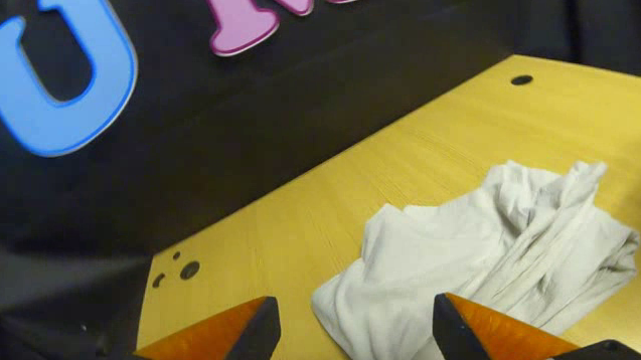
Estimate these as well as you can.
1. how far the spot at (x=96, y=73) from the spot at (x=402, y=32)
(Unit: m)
The distance is about 0.528 m.
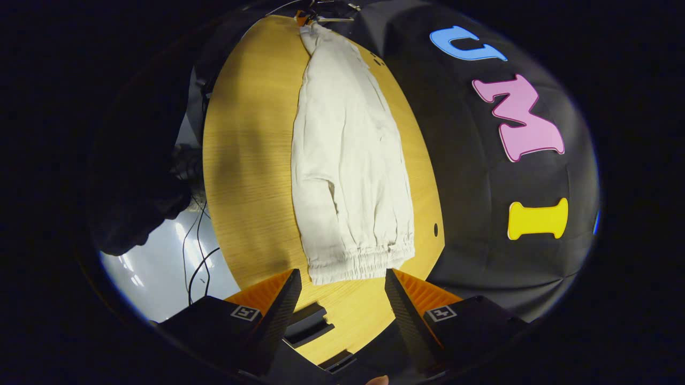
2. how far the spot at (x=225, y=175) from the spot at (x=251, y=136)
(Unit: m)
The distance is about 0.056 m.
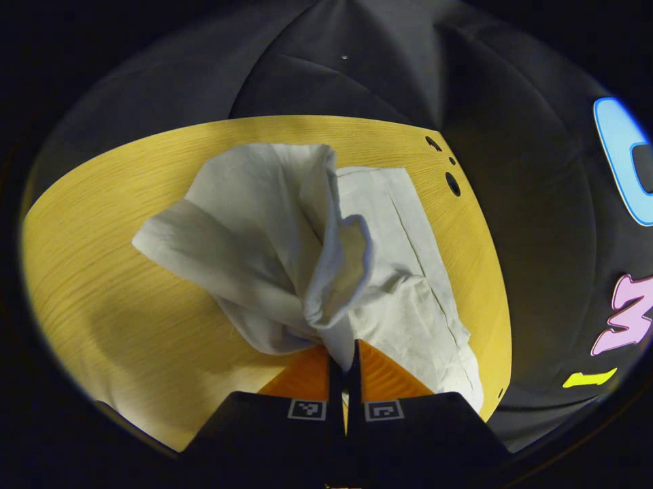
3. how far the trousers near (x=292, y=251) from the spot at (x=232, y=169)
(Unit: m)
The distance is about 0.064 m.
